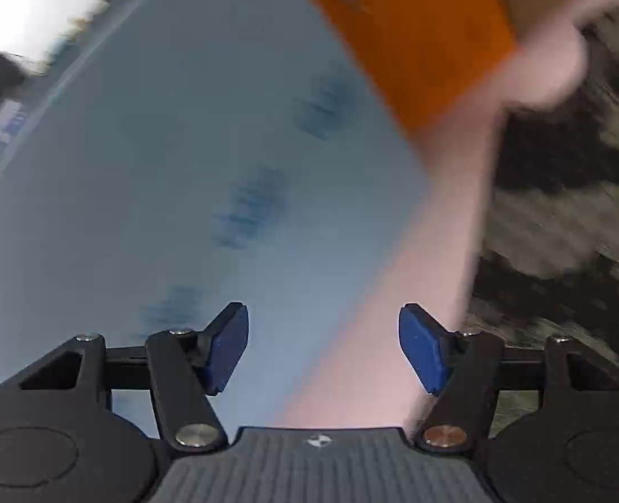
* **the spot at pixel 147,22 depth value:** 161 mm.
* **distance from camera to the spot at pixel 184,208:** 212 mm.
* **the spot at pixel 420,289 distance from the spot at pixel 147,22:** 257 mm.
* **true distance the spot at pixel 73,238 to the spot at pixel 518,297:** 269 mm.
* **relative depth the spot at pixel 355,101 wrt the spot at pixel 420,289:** -53 mm.
